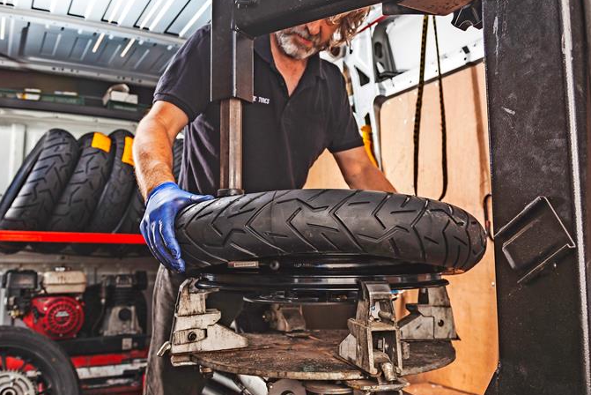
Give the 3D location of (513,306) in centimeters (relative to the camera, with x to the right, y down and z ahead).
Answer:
(28, 14, 65)

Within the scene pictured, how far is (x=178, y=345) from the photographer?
2.64ft

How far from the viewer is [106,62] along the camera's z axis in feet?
10.6

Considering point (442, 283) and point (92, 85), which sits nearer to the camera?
point (442, 283)

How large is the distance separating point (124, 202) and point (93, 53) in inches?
38.4

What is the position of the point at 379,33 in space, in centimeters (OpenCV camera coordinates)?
(41, -81, 243)

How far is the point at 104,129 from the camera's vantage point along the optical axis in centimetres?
356

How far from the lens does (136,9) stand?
95.1 inches

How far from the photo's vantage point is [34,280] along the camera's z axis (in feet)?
9.33

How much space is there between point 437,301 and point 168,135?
2.40 feet

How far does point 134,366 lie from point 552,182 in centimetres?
269

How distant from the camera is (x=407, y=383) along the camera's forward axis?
66 cm

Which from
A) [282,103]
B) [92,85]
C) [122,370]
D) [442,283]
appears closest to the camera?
[442,283]

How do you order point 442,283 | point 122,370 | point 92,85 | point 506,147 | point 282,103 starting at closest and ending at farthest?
point 506,147 < point 442,283 < point 282,103 < point 122,370 < point 92,85

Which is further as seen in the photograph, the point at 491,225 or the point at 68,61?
the point at 68,61

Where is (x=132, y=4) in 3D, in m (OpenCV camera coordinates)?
(-0.79, -0.93, 2.37)

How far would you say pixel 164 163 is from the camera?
3.63ft

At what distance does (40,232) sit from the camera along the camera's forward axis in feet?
8.64

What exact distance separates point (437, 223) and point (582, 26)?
31cm

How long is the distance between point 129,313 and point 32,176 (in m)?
0.98

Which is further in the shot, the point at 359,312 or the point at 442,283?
the point at 442,283

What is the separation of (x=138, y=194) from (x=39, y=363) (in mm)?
1127

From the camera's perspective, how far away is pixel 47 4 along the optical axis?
2364 mm
